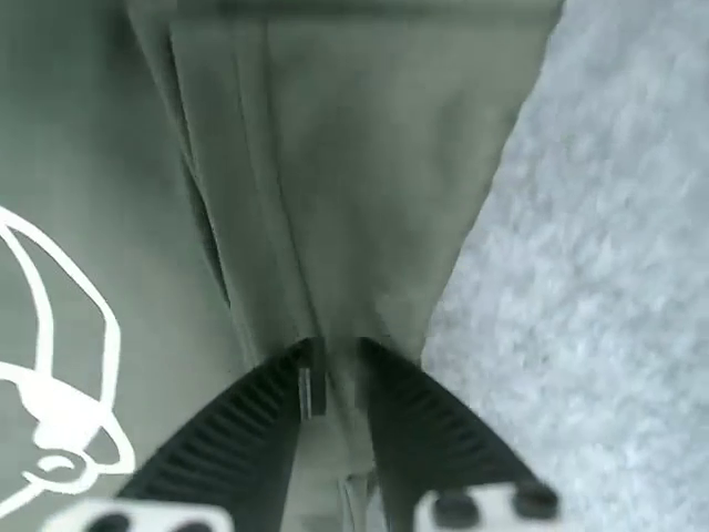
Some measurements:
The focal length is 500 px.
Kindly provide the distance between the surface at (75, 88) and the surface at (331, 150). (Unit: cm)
About 6.2 centimeters.
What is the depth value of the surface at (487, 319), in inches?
About 6.3 inches.
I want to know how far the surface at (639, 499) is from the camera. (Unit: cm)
It's 19.4 centimeters away.
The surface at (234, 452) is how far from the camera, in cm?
Looks like 9.2 centimeters.
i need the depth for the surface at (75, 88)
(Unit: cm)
About 11.8 centimeters.
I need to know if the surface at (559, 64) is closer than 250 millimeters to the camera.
Yes.
